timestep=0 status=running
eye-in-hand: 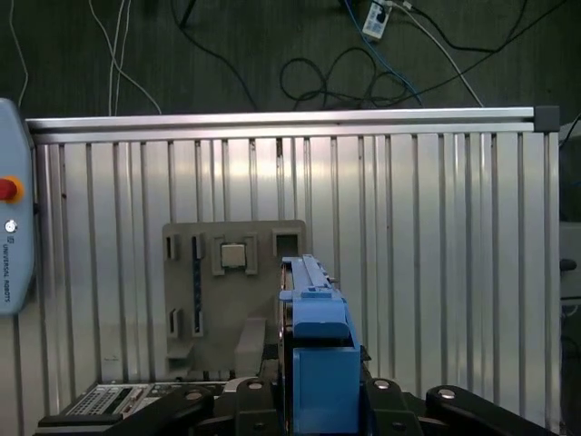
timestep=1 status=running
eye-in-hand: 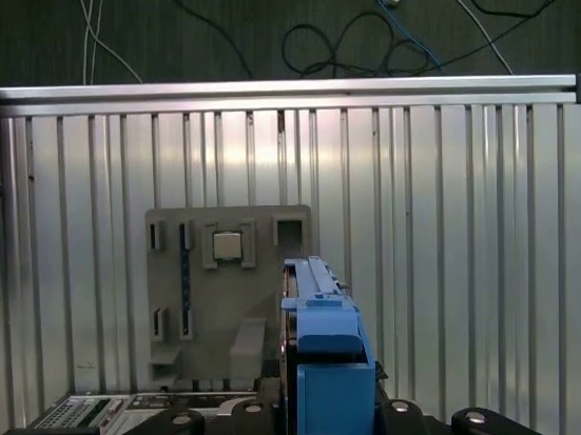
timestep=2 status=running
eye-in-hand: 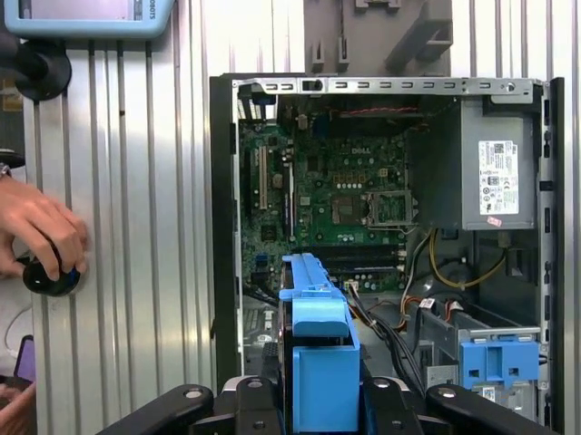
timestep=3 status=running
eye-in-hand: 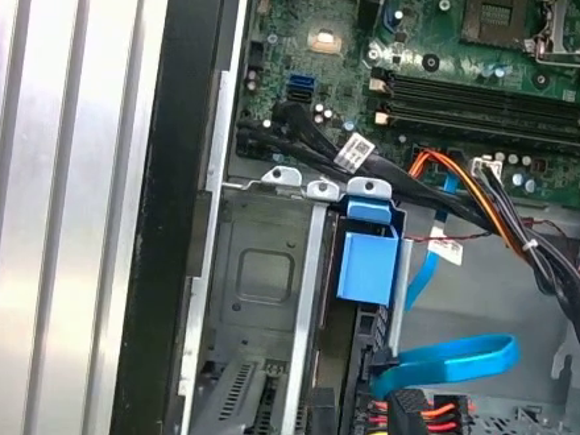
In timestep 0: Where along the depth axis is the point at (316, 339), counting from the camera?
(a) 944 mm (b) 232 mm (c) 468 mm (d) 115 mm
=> (d) 115 mm
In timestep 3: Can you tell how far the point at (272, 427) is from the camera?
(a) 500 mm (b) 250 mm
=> (b) 250 mm
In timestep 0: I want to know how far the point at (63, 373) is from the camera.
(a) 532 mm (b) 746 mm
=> (a) 532 mm
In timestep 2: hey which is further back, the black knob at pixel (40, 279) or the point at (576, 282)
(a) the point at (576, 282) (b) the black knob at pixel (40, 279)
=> (a) the point at (576, 282)
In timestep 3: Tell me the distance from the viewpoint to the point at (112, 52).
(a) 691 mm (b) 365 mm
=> (b) 365 mm
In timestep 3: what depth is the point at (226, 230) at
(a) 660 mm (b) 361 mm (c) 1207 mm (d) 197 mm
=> (b) 361 mm
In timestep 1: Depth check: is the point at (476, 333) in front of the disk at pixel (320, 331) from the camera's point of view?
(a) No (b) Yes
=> (a) No
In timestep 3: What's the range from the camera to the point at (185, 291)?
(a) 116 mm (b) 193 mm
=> (b) 193 mm
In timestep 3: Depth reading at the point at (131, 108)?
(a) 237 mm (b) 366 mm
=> (b) 366 mm
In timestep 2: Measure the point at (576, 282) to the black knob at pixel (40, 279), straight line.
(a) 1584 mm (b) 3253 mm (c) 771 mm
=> (c) 771 mm
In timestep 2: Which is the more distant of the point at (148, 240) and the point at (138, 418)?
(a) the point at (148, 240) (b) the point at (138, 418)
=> (a) the point at (148, 240)
